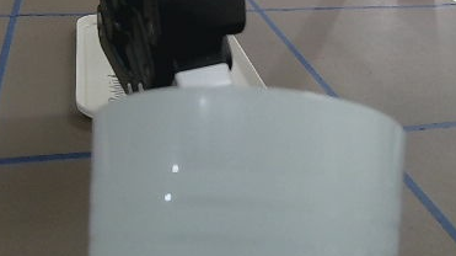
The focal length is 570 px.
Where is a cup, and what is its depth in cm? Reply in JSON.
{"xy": [246, 206], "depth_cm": 13.6}
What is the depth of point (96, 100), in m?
0.65
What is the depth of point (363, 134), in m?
0.15
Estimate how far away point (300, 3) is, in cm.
102.6
